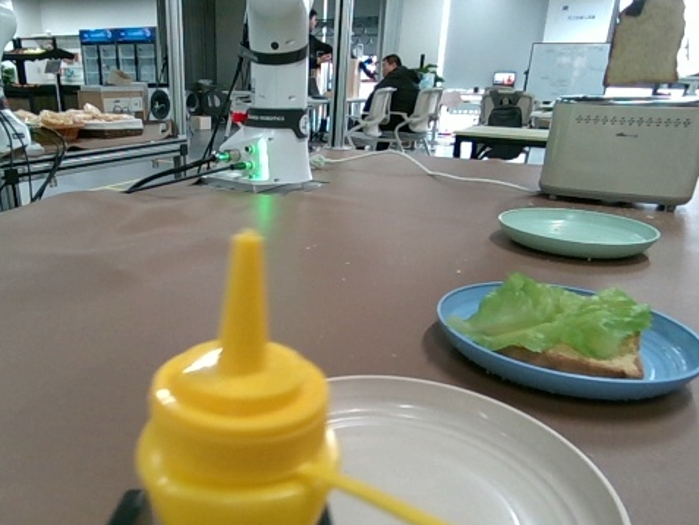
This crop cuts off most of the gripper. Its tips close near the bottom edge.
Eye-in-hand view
[INFO] tip-to-yellow squeeze bottle located at [233, 462] offset (centimetres; positive means left and up and forward): [+0, +4, -6]
